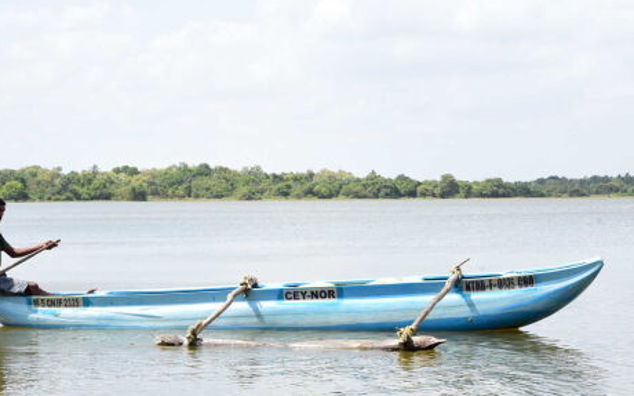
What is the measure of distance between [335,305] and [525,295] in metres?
3.25

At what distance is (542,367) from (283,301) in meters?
4.74

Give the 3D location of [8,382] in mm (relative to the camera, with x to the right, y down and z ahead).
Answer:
(-4347, 2607, 13736)

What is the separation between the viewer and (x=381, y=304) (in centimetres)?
1690

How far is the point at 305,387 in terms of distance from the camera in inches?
510

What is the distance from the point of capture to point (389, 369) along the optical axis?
1407 centimetres

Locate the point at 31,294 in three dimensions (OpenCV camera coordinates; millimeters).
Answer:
(-5460, 1843, 18616)

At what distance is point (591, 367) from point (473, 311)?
2.62 m

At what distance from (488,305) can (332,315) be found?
2677 mm

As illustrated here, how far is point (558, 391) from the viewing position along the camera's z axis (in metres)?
12.8

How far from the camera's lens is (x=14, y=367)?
1497 cm

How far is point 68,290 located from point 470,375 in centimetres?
1720

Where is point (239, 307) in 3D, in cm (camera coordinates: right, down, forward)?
(-137, 192, 1725)

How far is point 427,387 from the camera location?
42.4 feet

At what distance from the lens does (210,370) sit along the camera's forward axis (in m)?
14.3

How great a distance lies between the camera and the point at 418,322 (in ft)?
51.4

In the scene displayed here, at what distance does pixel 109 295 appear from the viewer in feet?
59.4

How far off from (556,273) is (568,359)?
1.71 m

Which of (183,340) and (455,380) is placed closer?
(455,380)

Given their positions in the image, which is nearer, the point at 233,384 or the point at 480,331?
the point at 233,384

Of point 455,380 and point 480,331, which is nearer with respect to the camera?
point 455,380
